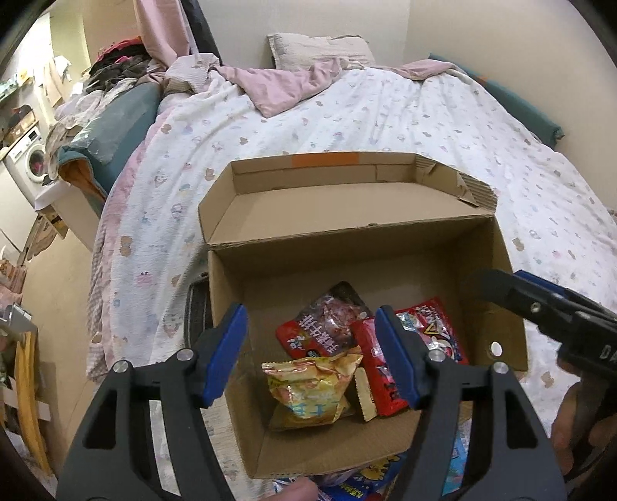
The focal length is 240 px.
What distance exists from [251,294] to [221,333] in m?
0.17

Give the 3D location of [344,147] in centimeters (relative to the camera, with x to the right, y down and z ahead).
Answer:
(6.9, -20.3, 44.7)

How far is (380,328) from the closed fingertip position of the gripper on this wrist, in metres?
0.04

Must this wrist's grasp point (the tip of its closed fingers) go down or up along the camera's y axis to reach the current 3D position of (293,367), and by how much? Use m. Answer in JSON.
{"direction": "down", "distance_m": 0.066}

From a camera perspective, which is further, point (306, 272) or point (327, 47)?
point (327, 47)

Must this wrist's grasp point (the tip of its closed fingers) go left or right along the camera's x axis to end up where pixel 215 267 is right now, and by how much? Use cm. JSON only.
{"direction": "left", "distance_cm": 6.8}

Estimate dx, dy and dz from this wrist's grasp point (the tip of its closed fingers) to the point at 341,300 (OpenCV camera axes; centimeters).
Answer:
(3.5, 2.3, 12.5)

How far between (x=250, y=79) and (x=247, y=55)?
72.7 cm

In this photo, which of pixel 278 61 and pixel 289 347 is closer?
pixel 289 347

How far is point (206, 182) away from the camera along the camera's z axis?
0.36 m

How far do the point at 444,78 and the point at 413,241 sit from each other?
1069mm

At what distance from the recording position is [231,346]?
0.307 feet

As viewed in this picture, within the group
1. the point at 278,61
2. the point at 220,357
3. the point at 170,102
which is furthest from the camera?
the point at 278,61

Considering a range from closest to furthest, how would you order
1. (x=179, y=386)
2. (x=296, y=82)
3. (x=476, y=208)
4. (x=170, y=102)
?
(x=179, y=386) → (x=476, y=208) → (x=170, y=102) → (x=296, y=82)

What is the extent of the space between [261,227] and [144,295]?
0.659 ft

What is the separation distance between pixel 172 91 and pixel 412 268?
2.344 feet

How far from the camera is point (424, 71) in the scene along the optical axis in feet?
2.61

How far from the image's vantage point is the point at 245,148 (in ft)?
1.39

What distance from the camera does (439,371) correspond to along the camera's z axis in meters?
0.06

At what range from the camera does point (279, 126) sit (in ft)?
1.64

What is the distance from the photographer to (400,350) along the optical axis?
78 mm

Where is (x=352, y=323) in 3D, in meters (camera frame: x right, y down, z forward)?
(0.046, 0.082, 0.245)

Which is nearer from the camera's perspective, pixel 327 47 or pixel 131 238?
pixel 131 238

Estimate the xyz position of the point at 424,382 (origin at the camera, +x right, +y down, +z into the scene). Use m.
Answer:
(0.038, 0.045, 0.062)

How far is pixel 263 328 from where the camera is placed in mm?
242

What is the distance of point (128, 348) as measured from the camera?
0.21 meters

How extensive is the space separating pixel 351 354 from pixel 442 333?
117 mm
